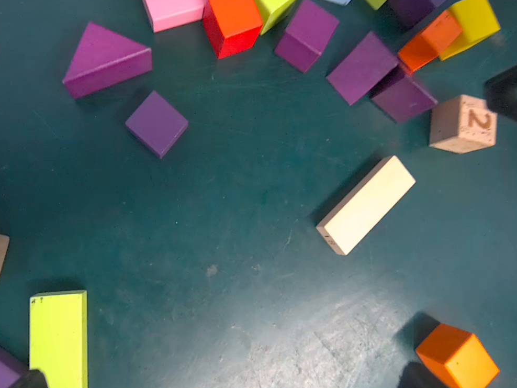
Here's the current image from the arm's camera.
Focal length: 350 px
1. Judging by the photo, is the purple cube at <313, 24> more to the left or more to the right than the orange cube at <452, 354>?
Left
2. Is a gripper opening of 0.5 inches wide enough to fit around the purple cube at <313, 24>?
Nope
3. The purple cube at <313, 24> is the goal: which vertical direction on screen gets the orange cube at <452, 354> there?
Up
